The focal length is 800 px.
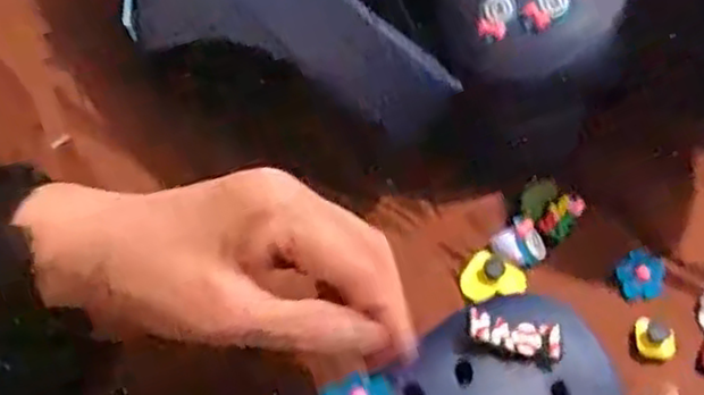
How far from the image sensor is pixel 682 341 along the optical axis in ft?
1.266

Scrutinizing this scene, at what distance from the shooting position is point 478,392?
309mm

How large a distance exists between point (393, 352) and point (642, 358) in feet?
0.497

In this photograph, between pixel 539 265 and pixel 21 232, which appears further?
pixel 539 265

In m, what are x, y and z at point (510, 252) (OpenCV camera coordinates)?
(0.081, 0.028, 0.408)

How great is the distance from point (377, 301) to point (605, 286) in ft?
0.542

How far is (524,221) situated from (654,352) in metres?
0.090

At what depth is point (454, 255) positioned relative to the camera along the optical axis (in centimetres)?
41.6

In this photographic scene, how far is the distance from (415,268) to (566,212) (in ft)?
0.283

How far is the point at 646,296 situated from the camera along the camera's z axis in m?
0.399

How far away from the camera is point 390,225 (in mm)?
428

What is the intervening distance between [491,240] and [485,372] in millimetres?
112

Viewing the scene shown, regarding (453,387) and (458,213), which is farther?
(458,213)

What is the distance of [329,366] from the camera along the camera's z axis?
30.0 cm

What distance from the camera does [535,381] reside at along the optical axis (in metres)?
0.316

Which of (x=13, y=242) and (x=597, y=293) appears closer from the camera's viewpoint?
(x=13, y=242)

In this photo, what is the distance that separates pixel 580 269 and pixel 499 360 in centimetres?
11.2

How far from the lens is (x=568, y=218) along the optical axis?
0.420 meters

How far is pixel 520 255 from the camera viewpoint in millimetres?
408

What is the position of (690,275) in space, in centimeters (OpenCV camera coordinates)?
(17.5, 4.0, 40.5)

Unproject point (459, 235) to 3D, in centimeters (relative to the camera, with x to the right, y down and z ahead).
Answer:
(5.7, 2.0, 41.9)
